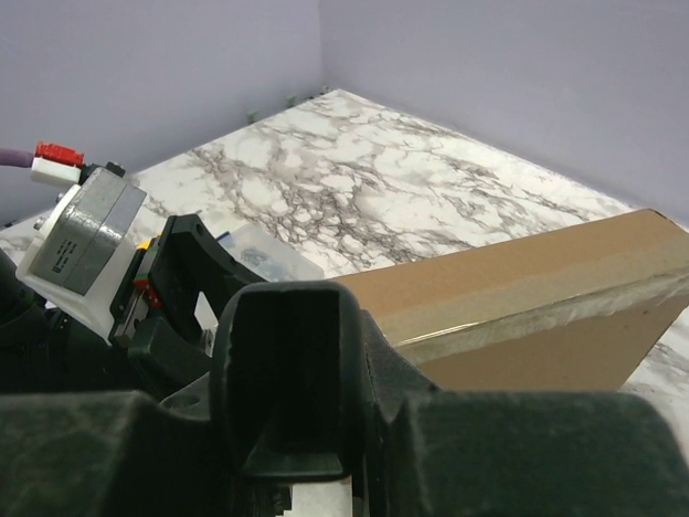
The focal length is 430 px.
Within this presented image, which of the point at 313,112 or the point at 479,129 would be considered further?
the point at 313,112

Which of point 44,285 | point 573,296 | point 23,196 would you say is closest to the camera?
point 44,285

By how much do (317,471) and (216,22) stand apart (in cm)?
84.2

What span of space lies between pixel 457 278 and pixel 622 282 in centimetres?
9.6

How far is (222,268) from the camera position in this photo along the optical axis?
0.882 feet

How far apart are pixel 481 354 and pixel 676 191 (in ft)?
1.700

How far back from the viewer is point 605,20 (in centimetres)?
53.9

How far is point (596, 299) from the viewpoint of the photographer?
0.818 ft

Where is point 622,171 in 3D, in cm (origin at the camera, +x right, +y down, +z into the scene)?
(39.9, -12.4, 61.5)

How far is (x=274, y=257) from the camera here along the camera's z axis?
533 mm

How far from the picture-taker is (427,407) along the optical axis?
0.111 ft

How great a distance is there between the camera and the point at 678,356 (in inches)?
16.89

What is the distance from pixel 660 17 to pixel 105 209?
2.049 feet

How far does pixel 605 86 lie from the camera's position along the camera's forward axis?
57.7 centimetres

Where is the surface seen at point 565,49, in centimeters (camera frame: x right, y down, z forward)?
(30.4, -28.7, 58.9)

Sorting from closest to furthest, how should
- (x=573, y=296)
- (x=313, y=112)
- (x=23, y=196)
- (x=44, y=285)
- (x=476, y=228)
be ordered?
1. (x=44, y=285)
2. (x=573, y=296)
3. (x=476, y=228)
4. (x=23, y=196)
5. (x=313, y=112)

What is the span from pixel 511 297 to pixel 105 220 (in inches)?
8.13

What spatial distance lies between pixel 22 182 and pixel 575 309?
76.4cm

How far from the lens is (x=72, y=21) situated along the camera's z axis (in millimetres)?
610

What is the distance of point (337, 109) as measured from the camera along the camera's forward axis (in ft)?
2.827

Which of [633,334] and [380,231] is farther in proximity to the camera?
[380,231]

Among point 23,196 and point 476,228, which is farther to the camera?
point 23,196

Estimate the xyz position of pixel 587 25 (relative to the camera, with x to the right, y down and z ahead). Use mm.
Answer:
(316, -301, 557)
